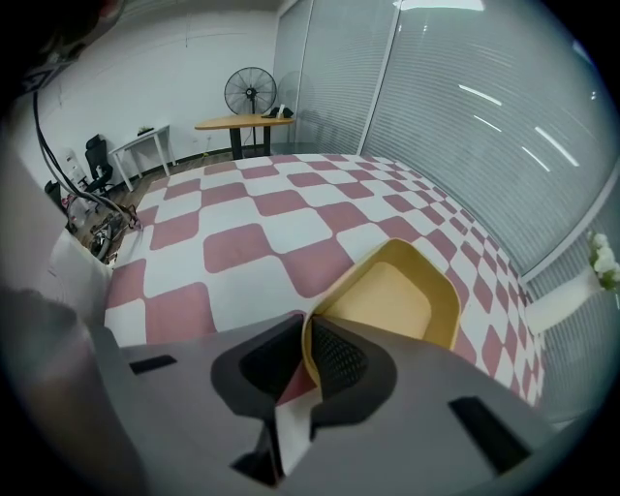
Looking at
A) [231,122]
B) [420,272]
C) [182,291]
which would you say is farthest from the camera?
[231,122]

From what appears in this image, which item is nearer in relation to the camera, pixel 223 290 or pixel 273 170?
pixel 223 290

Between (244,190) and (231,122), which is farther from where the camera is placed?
(231,122)

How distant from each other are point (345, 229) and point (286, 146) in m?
2.185

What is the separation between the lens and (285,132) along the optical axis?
172.4 cm

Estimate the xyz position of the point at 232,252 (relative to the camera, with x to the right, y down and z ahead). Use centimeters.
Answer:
(-9.4, 0.9, 16.5)

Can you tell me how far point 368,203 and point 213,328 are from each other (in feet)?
1.022

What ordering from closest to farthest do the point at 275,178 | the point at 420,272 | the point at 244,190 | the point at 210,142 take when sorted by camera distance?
the point at 420,272 → the point at 244,190 → the point at 275,178 → the point at 210,142

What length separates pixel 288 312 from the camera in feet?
0.432

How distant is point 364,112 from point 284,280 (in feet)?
3.469

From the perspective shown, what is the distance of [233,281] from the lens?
143mm

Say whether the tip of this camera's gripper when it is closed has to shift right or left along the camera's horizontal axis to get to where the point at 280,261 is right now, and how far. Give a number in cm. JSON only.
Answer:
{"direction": "left", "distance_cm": 2.8}

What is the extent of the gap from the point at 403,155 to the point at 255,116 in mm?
1445

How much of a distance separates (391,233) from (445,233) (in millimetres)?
173

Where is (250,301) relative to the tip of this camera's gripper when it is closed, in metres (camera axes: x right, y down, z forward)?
(-0.052, 0.003, 0.026)

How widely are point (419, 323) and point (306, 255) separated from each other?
16.1cm

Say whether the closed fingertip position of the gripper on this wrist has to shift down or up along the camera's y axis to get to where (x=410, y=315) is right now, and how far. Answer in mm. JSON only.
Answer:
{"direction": "down", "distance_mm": 28}

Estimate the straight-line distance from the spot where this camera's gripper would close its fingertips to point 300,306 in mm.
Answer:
32

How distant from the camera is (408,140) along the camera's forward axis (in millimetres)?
551

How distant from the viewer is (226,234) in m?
0.181

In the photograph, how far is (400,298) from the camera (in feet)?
0.480

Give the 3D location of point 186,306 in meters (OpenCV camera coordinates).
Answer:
(-0.125, 0.063, 0.115)

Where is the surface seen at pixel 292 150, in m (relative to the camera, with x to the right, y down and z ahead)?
(-0.238, -1.251, 1.734)

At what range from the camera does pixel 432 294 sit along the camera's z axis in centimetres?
14.2

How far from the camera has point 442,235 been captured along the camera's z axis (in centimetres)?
25.6

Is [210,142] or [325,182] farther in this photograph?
[210,142]

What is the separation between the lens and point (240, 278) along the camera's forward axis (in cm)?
14.6
